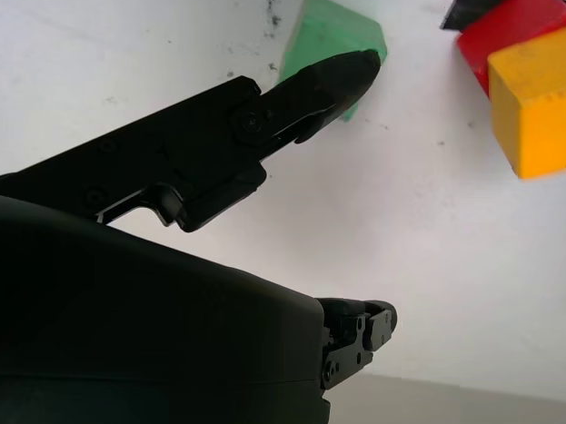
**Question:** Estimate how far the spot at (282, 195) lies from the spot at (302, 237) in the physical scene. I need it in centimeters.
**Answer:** About 6.5 centimeters.

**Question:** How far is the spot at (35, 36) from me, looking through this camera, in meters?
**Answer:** About 0.246 meters.

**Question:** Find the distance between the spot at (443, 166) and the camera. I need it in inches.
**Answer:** About 11.6 inches.

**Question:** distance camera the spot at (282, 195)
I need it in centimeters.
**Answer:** About 33.7 centimeters.

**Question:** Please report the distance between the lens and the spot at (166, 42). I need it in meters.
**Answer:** About 0.240 meters.

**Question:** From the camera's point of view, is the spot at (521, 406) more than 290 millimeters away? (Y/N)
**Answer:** Y.

